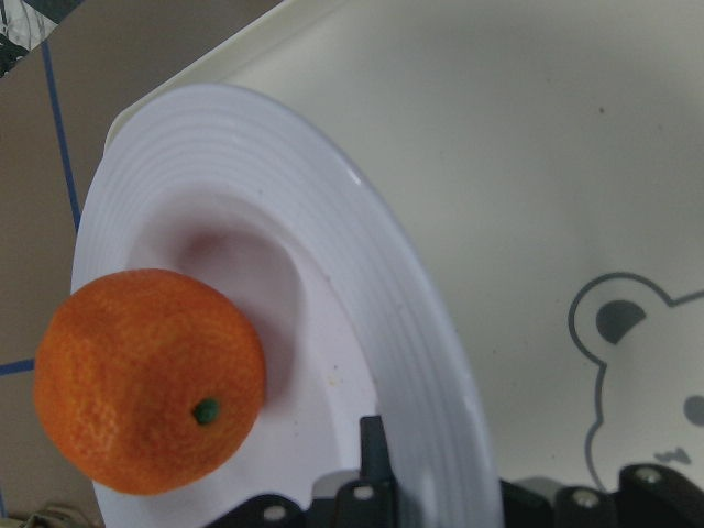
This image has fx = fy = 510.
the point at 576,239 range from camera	7.7 inches
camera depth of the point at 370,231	4.3 inches
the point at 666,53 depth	6.9 inches
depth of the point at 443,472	4.0 inches
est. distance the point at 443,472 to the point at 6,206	20.0 inches
